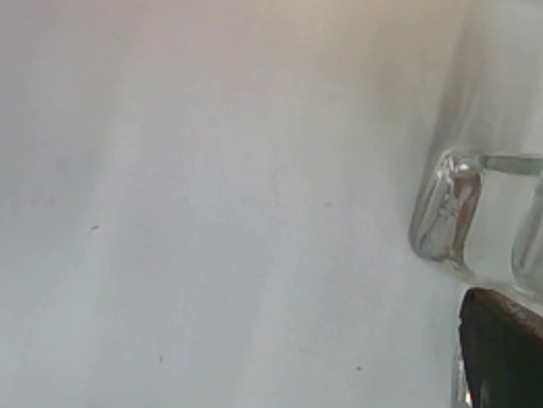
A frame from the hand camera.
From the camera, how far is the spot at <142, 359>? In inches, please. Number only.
11.4
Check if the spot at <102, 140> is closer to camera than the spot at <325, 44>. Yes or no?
yes
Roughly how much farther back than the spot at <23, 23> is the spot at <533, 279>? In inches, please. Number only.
2.9
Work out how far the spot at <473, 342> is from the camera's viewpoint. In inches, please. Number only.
5.6
